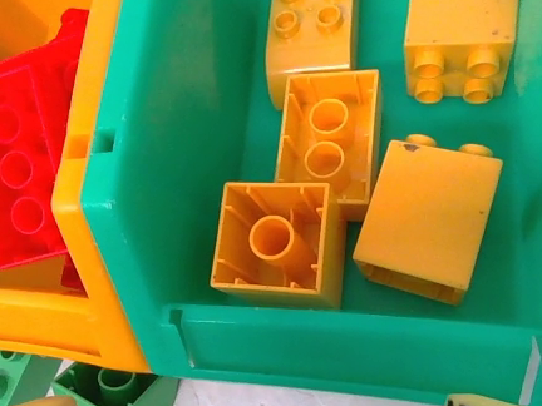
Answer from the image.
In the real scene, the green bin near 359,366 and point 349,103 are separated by 9.2 centimetres, point to point.
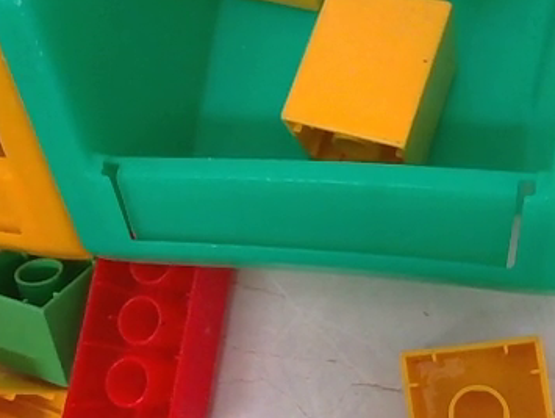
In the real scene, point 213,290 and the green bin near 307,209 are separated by 4.4 centimetres, point to point.
